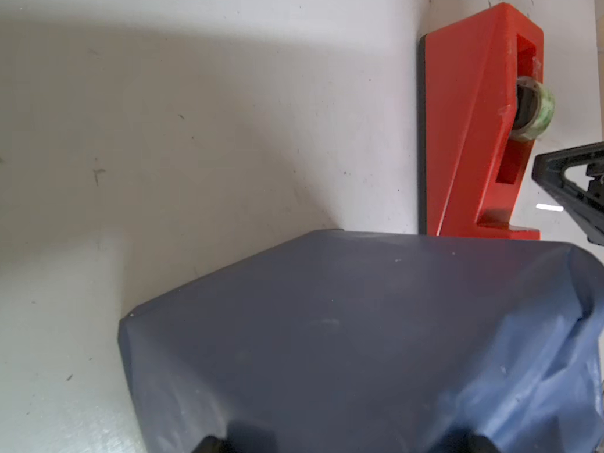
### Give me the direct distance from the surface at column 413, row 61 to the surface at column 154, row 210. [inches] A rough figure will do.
8 inches.

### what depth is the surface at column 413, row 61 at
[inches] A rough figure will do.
11 inches.

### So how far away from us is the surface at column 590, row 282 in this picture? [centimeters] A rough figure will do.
12 centimeters.

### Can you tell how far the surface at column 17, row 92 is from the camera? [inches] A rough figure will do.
6 inches.

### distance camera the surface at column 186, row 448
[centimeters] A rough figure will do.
12 centimeters.

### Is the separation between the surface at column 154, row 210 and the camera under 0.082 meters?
No.

